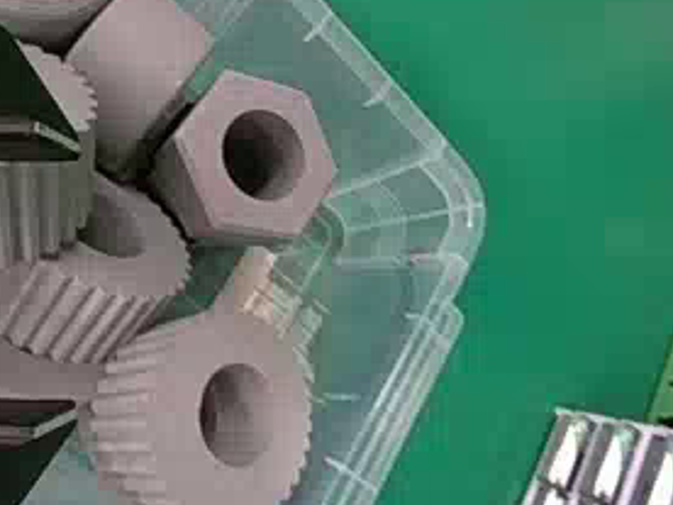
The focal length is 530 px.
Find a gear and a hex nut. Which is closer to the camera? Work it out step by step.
Gear: pixel (196, 420), depth ≈ 23.6 cm
Hex nut: pixel (220, 181), depth ≈ 27.7 cm
Depths: 23.6 < 27.7
Answer: gear
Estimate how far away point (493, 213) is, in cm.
53.2
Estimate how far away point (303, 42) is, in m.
0.282
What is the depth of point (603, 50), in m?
0.631
